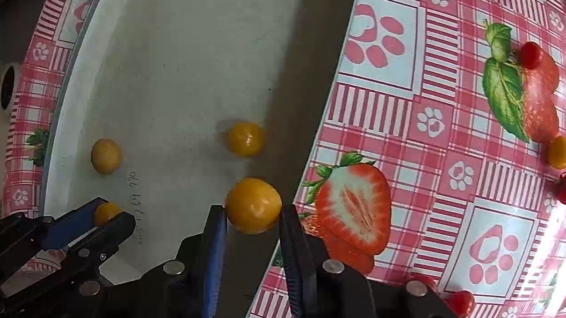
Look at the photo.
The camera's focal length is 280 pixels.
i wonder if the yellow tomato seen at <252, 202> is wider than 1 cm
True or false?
True.
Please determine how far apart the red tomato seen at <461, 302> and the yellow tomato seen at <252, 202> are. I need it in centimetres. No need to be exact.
16
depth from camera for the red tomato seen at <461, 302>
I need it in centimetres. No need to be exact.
12
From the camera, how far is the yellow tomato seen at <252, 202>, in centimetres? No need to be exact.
11
